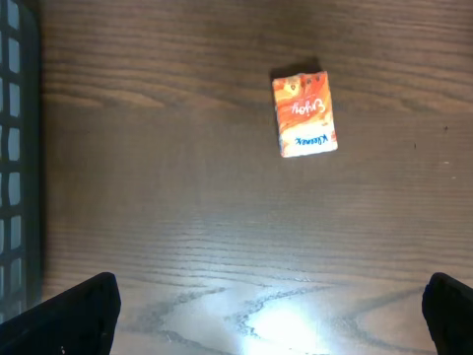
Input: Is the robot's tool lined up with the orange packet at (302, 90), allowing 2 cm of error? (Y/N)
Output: N
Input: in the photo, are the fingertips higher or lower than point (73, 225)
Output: lower
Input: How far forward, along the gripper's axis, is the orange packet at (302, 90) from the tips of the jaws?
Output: 22.9 cm
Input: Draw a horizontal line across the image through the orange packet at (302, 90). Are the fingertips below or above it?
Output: below
